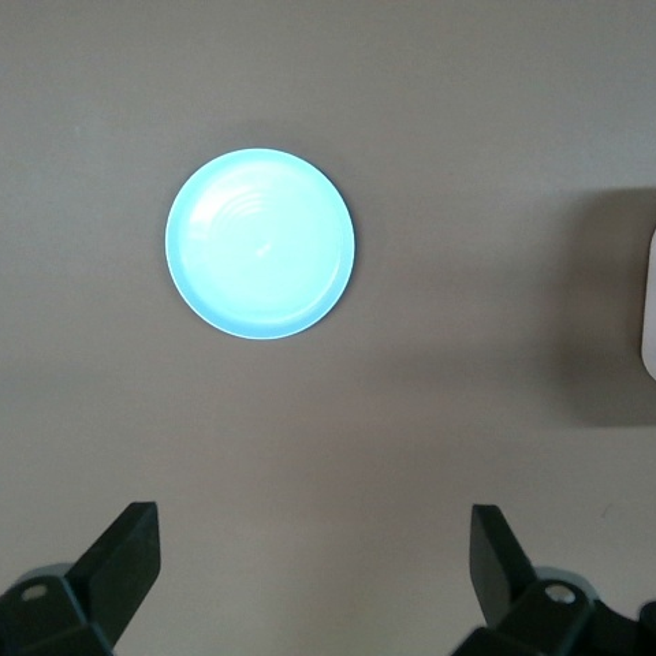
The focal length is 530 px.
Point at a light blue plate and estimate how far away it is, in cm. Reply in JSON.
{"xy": [258, 224], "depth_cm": 52.7}
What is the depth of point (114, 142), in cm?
51.4
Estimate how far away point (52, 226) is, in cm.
52.6
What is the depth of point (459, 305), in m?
0.556
